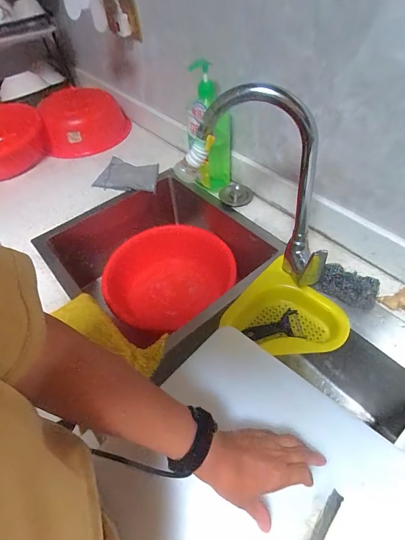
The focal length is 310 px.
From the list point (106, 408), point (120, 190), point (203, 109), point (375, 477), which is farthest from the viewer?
point (120, 190)

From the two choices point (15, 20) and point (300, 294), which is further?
point (15, 20)

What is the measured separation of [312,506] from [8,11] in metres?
1.629

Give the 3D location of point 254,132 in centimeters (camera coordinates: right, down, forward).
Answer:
(12.0, -31.8, 71.3)

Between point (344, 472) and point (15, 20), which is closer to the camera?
point (344, 472)

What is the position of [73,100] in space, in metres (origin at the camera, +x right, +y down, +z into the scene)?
(-0.520, -0.684, 1.248)

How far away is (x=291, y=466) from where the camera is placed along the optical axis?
371 millimetres

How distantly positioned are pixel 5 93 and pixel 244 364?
1404 millimetres

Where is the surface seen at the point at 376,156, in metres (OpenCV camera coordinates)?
(0.303, -0.198, 0.537)

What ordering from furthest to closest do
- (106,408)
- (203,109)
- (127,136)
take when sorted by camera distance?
(127,136) > (203,109) > (106,408)

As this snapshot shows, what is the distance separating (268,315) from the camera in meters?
0.628

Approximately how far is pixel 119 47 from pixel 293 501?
1248 mm

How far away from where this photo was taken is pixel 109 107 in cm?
118.6

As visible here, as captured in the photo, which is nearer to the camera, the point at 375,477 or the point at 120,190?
the point at 375,477

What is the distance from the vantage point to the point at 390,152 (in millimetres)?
522

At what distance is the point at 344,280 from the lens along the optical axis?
579 mm

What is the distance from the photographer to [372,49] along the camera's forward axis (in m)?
0.484

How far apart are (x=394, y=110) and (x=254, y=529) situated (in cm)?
63.5

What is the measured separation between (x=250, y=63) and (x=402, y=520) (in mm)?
943

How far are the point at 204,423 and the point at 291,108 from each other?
428 mm

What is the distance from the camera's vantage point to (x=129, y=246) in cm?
90.8

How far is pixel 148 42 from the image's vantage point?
875 millimetres

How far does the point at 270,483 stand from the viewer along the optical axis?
0.353m
